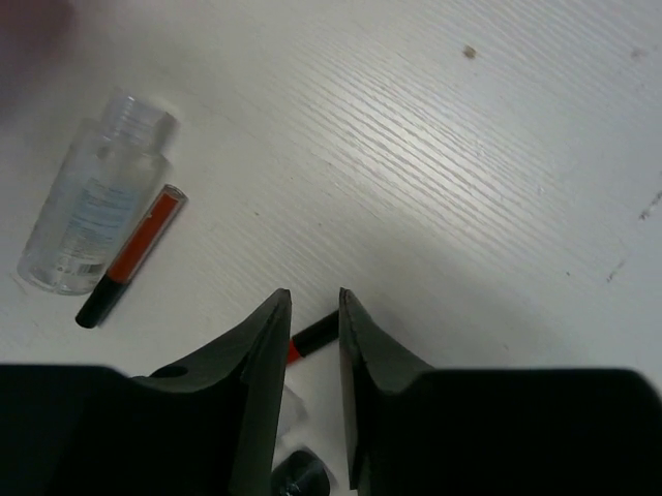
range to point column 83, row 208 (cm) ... 21.1
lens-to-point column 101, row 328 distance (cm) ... 25.6
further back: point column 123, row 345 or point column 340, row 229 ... point column 123, row 345
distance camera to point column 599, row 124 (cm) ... 18.9
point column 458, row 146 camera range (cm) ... 20.3
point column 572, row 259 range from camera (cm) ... 19.5
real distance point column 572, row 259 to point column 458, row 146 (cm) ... 7.8
